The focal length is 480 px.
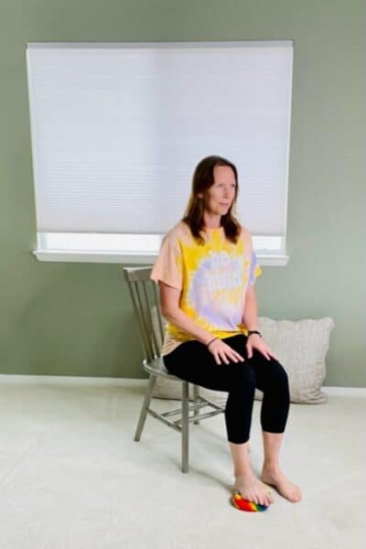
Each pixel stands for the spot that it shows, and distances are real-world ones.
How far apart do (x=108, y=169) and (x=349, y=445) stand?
1.85 meters

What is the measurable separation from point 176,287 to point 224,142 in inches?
40.9

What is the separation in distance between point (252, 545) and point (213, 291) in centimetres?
91

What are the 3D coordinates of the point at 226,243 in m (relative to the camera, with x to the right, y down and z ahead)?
(0.18, -0.13, 2.01)

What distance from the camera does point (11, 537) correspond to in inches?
63.9

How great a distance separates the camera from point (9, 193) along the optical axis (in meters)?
2.75

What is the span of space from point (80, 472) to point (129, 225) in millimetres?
1313

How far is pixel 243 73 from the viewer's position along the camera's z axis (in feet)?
8.24

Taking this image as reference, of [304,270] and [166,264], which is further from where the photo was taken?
[304,270]

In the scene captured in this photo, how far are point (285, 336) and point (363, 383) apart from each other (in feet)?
1.97

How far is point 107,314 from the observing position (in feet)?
9.24

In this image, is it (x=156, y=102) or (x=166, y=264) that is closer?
(x=166, y=264)

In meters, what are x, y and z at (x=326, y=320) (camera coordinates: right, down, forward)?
(0.77, 0.25, 2.62)

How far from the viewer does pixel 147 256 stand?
2725 mm

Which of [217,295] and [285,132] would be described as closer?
[217,295]

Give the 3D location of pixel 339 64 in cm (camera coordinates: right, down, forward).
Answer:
(80, -108, 250)

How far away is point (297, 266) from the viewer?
8.84 ft

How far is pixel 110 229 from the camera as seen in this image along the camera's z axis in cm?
273

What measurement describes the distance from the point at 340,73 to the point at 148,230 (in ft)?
4.25

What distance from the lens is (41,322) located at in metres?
2.86

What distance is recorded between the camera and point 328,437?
7.45 ft
